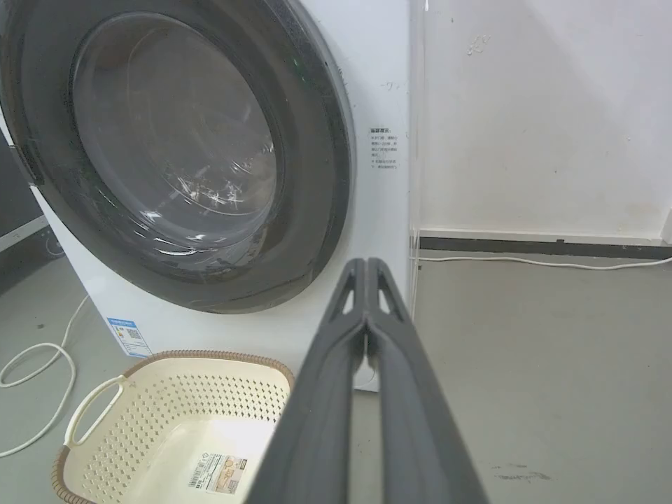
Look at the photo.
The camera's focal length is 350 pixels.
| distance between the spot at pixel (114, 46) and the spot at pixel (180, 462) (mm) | 622 |
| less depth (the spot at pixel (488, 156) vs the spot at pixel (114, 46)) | spot at pixel (114, 46) |
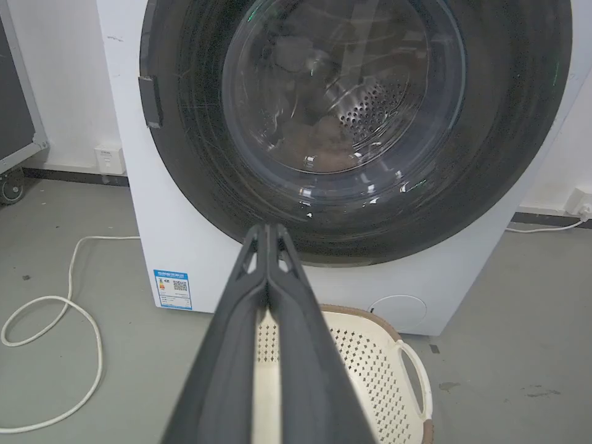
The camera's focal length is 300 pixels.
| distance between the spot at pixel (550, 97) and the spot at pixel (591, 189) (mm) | 1025 |
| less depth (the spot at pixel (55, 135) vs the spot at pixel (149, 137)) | spot at pixel (149, 137) |
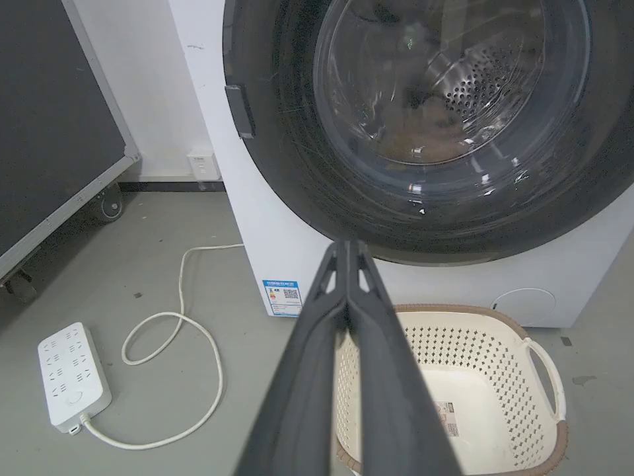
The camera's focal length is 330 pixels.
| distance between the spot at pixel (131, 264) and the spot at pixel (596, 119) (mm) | 1070 |
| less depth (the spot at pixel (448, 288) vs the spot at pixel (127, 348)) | spot at pixel (448, 288) |
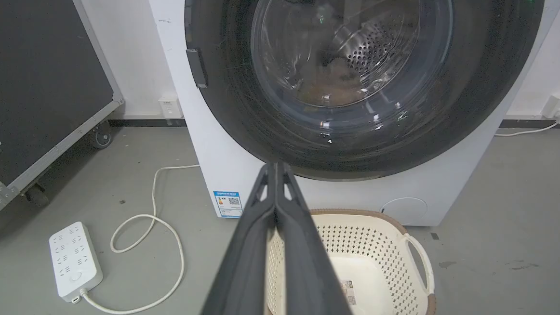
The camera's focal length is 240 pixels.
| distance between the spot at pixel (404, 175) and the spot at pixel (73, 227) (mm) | 940 |
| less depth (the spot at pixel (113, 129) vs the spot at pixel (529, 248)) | spot at pixel (529, 248) |
